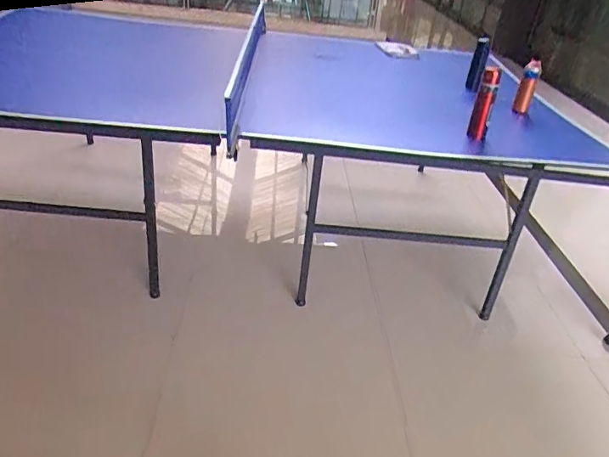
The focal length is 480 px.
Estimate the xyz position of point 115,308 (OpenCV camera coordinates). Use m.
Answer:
(-0.689, 0.293, 1.743)

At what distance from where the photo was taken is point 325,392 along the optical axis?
5.697 feet

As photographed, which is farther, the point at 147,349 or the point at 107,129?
the point at 147,349

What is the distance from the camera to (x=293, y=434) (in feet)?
5.74

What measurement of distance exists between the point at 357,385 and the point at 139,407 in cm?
82.0

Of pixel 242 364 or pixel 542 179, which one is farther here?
pixel 242 364

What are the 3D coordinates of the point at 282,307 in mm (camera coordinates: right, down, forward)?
(-86, 306, 1855)

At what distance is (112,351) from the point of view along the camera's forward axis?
1.79m

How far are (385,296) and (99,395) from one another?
3.672 feet

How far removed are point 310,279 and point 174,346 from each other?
58.1 centimetres

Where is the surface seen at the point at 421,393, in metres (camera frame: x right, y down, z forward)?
(0.408, 0.575, 1.659)

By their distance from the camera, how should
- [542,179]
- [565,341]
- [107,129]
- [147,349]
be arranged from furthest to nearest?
[147,349] > [565,341] > [542,179] > [107,129]

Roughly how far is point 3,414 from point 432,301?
1.71 metres

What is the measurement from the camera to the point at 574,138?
165.1cm

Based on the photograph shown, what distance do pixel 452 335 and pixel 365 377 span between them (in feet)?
1.13

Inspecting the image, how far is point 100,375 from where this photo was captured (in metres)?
1.79

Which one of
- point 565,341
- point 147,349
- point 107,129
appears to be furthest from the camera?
point 147,349

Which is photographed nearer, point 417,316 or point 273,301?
point 417,316

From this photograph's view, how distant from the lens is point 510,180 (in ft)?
4.63

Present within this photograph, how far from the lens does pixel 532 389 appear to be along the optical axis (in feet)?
5.17

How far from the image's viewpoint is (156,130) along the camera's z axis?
119.0 centimetres

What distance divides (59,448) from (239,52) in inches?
61.41

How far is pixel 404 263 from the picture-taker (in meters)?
1.75
